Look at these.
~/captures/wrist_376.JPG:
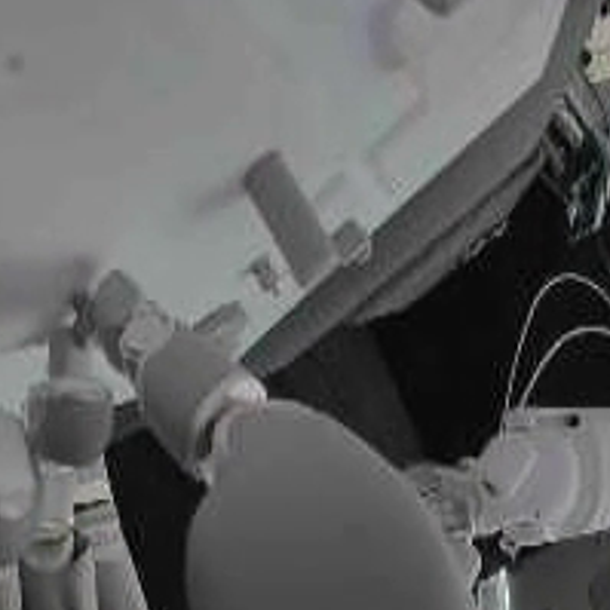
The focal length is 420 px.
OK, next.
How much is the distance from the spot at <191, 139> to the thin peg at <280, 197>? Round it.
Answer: About 4 cm
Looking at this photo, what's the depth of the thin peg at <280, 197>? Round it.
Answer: About 14 cm
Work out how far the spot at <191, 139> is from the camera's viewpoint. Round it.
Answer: About 11 cm
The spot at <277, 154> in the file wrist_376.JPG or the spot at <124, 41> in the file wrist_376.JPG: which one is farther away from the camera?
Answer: The spot at <277, 154> in the file wrist_376.JPG
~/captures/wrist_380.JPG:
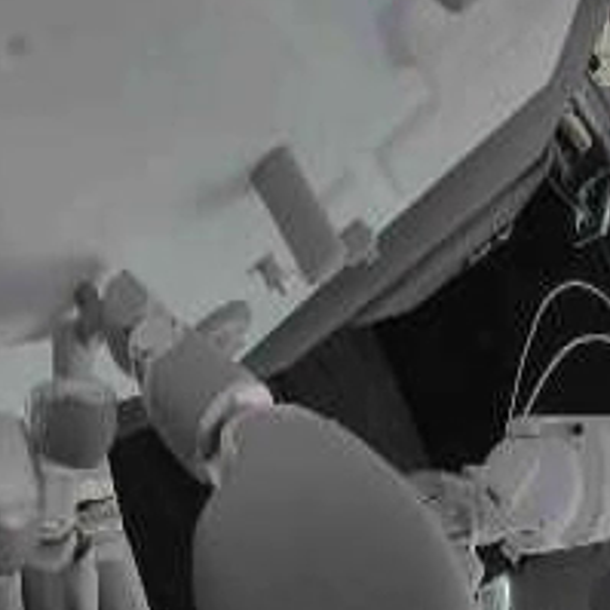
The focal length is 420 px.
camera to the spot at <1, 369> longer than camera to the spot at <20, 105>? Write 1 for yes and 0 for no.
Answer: 1
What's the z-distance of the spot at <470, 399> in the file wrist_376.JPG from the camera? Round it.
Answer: About 343 cm
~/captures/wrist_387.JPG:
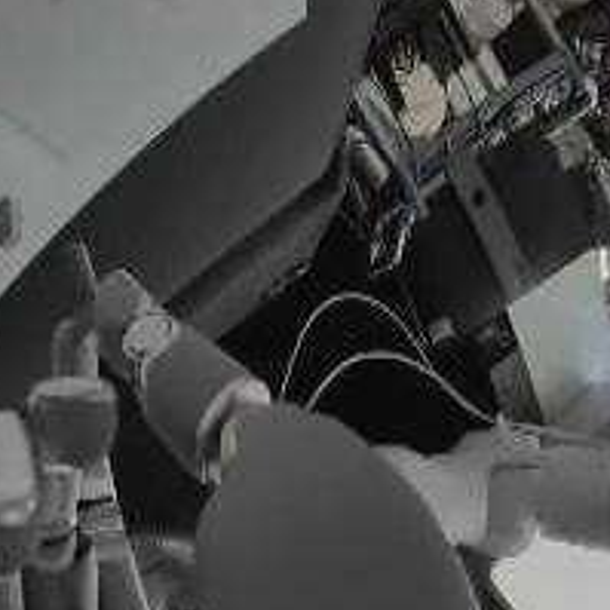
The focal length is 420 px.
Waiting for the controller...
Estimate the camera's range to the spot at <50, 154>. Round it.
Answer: About 18 cm
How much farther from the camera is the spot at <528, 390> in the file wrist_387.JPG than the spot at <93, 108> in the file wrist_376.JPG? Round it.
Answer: 361 cm
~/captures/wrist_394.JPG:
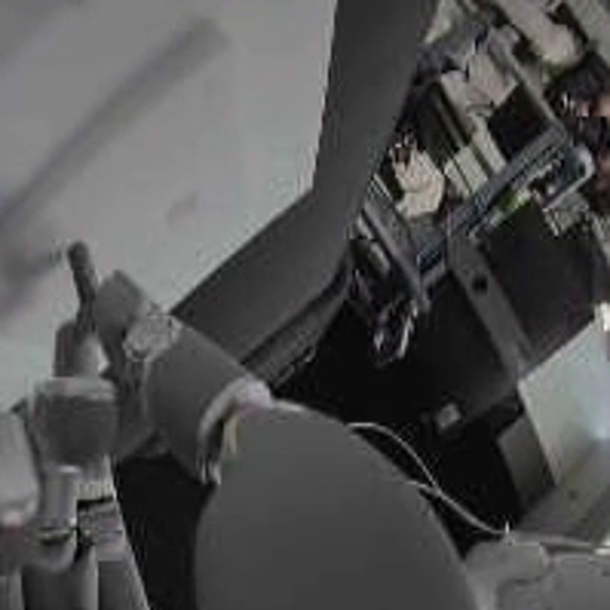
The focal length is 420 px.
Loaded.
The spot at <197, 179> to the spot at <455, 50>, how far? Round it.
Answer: About 124 cm
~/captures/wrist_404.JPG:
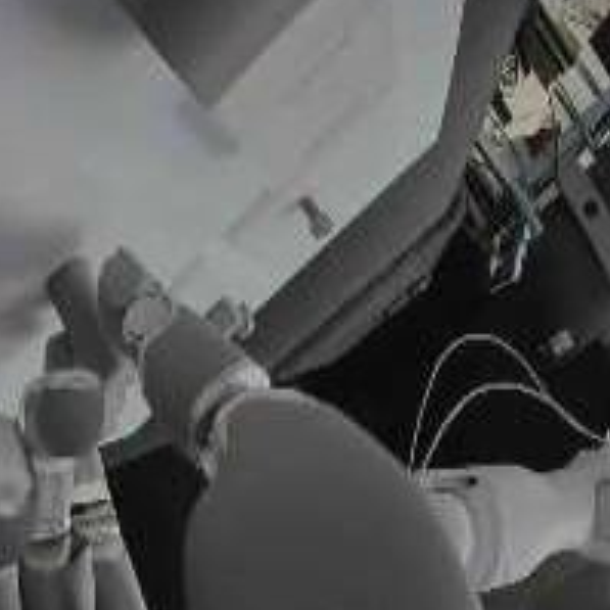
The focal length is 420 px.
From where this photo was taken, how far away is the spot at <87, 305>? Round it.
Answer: About 11 cm
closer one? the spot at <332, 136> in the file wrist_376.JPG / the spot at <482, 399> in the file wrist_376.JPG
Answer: The spot at <332, 136> in the file wrist_376.JPG
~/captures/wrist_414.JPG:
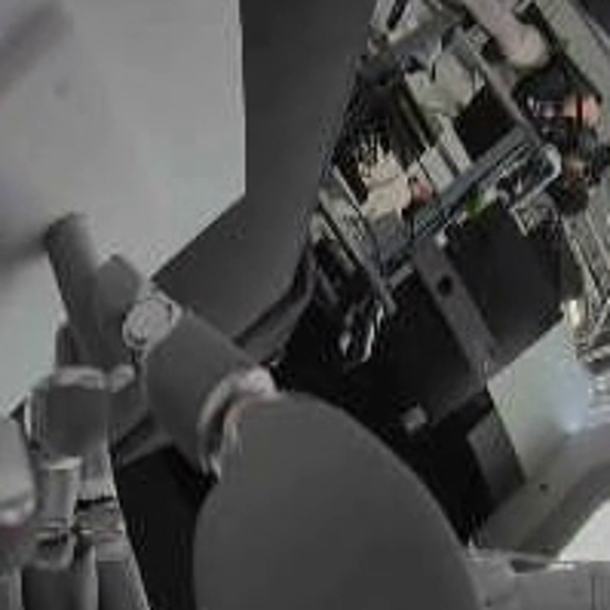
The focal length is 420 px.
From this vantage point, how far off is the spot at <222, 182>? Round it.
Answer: About 22 cm
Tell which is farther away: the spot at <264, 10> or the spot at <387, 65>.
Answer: The spot at <387, 65>
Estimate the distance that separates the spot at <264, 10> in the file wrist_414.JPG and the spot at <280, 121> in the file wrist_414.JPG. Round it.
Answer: About 8 cm
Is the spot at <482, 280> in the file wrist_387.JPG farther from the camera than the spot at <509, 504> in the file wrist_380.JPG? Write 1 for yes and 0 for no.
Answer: 1
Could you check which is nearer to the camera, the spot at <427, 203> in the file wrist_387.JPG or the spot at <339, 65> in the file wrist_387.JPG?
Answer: The spot at <339, 65> in the file wrist_387.JPG
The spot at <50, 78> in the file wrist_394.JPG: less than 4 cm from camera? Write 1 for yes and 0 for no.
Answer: 0
